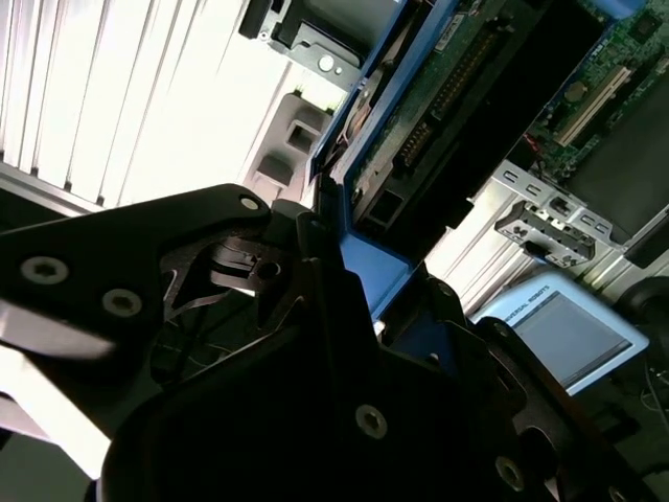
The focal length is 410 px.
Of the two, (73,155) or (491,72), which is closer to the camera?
(491,72)

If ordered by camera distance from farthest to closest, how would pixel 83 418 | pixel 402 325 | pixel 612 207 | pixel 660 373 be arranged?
pixel 660 373
pixel 612 207
pixel 402 325
pixel 83 418

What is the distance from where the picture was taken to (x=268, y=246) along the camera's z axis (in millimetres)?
107

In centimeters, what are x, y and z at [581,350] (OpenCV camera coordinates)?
(36.1, 14.8, 59.5)

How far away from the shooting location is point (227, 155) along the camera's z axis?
47.9 cm

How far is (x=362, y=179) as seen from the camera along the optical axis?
0.483ft

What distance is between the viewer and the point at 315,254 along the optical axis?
10.4 cm

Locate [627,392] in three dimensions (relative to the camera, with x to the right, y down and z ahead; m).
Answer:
(1.328, 0.649, 1.843)

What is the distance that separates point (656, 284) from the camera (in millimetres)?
554

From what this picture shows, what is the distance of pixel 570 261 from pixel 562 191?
0.101 metres

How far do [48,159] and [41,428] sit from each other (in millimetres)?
526

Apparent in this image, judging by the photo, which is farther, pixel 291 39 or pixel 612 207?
pixel 612 207

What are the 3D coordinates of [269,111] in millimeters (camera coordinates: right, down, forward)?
(-70, -150, 451)

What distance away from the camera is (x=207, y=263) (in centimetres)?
10.5

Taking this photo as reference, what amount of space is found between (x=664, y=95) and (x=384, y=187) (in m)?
0.416

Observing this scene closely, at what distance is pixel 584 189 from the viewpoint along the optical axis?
1.398 ft

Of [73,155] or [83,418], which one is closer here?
[83,418]

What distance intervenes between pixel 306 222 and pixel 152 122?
418 millimetres

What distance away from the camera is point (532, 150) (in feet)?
0.983

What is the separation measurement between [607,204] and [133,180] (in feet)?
1.684

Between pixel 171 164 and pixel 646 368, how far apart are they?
78.27 inches

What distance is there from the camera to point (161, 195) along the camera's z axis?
50.9cm

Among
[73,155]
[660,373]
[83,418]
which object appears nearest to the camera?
[83,418]
